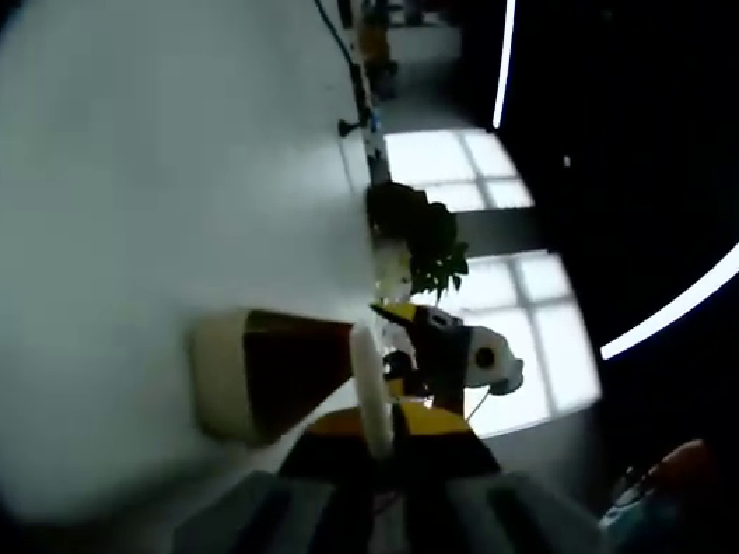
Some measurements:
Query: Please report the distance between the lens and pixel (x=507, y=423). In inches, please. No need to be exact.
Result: around 81 in
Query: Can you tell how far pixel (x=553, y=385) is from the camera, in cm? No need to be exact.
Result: around 214 cm
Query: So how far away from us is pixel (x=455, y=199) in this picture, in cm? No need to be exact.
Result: around 326 cm
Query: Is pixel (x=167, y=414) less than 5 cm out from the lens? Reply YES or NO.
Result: NO
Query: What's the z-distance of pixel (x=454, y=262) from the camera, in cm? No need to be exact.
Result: around 105 cm
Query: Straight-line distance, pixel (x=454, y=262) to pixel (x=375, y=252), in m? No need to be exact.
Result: around 0.29 m
